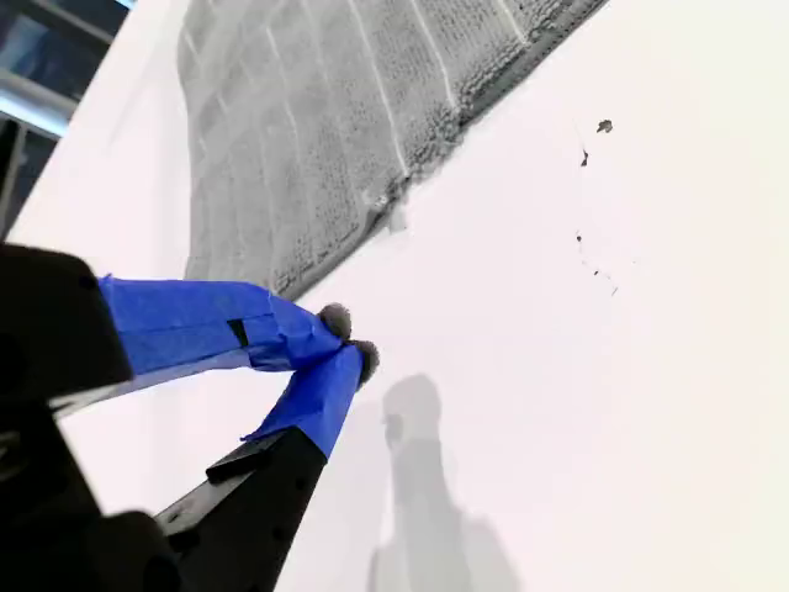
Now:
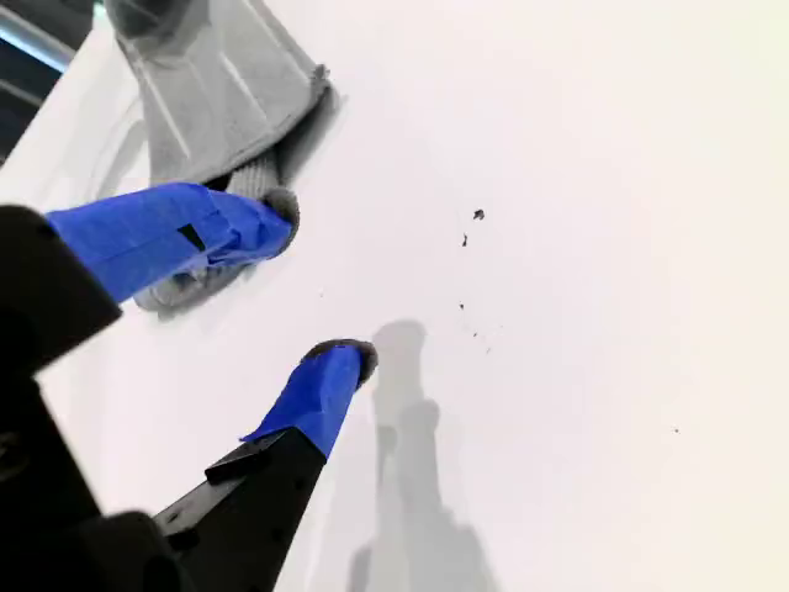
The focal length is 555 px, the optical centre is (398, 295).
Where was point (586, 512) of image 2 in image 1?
[746, 490]
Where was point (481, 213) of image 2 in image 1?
[607, 125]
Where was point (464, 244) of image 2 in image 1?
[583, 164]
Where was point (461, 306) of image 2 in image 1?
[579, 240]
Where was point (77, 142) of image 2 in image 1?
[146, 73]
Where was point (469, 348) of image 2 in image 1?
[588, 288]
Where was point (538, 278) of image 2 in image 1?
[685, 203]
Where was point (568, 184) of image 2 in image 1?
[731, 84]
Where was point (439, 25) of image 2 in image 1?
out of view
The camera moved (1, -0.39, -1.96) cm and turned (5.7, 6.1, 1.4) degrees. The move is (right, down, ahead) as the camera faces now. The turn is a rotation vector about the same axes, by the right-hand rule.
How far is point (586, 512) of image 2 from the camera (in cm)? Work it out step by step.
Same point in image 1: (746, 490)
Lens distortion: small
Corrected for the turn = (746, 490) rotated by (-5.7, -6.1, -1.4) degrees = (685, 533)
Shift in x = 685 − 586 = 99 px
Pixels from centre = 685 − 398 = 287 px
Depth = (focal length × move right − pixels from centre × move ahead) ÷ shift = (555 × 1 − 287 × (-1.96)) ÷ 99 = (555 − (-562.52)) ÷ 99 = 1117.52 ÷ 99 = 11.3 cm
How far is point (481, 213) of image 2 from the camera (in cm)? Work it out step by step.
Same point in image 1: (607, 125)
Lens distortion: small
Corrected for the turn = (607, 125) rotated by (-5.7, -6.1, -1.4) degrees = (534, 184)
Shift in x = 534 − 481 = 53 px
Pixels from centre = 534 − 398 = 136 px
Depth = (focal length × move right − pixels from centre × move ahead) ÷ shift = (555 × 1 − 136 × (-1.96)) ÷ 53 = (555 − (-266.56)) ÷ 53 = 821.56 ÷ 53 = 15.5 cm
